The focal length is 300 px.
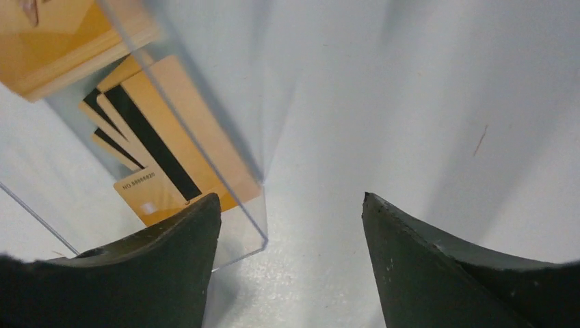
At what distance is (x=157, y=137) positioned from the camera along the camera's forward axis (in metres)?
0.188

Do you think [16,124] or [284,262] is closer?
[16,124]

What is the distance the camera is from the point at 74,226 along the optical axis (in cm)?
21.7

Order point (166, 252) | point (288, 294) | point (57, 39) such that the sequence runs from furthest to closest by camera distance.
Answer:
1. point (288, 294)
2. point (57, 39)
3. point (166, 252)

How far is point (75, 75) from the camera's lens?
160 mm

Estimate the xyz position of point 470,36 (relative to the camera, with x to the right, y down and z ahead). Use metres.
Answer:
(0.113, -0.082, 0.186)

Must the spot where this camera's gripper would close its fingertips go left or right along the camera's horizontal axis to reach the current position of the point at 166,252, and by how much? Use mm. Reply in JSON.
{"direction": "left", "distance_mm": 36}

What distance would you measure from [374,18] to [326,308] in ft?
0.830

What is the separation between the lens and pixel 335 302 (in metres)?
0.283

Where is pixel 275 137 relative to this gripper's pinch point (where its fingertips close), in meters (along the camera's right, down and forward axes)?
(-0.011, -0.036, 0.053)

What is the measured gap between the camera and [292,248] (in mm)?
247

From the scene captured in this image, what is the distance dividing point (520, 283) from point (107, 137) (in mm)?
211

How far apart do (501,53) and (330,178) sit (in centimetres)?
14.2

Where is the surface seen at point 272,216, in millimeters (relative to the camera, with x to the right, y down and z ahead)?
(-15, 40, 231)

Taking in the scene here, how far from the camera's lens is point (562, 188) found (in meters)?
0.249

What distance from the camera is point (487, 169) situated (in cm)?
23.2

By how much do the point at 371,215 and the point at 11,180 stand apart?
235mm

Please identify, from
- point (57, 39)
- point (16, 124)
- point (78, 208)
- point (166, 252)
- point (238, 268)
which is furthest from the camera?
point (238, 268)

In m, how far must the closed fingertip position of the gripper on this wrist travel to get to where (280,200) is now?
0.077

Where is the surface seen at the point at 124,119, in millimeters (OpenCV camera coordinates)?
(-104, -28, 182)

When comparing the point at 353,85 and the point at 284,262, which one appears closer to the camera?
the point at 353,85

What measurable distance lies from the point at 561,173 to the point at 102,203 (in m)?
0.362

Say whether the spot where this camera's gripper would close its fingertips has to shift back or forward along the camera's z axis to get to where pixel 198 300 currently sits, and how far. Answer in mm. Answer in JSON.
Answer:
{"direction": "back", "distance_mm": 36}

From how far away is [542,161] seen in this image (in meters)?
0.234

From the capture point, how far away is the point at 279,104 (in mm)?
193

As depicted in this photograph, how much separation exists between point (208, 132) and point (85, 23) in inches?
3.36

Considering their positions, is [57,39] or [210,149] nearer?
[57,39]
